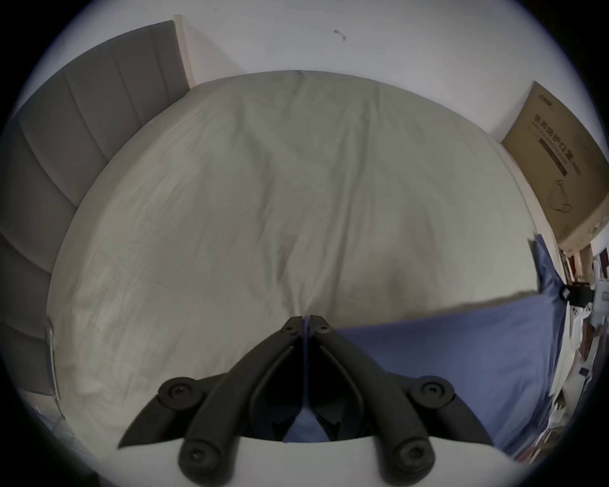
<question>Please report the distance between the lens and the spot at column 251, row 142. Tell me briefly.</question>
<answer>Roughly 0.206 m.</answer>
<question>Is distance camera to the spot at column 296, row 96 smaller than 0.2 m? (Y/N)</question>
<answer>N</answer>
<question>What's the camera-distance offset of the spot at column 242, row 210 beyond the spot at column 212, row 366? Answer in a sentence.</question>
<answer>The gap is 0.057 m.</answer>
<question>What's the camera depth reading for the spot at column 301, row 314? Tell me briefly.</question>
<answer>0.118 m or so.</answer>
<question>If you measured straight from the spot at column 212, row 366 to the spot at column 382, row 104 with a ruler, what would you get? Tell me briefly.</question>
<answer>Just about 0.496 m.</answer>
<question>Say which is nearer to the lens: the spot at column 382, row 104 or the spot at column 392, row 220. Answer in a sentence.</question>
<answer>The nearer one is the spot at column 392, row 220.</answer>
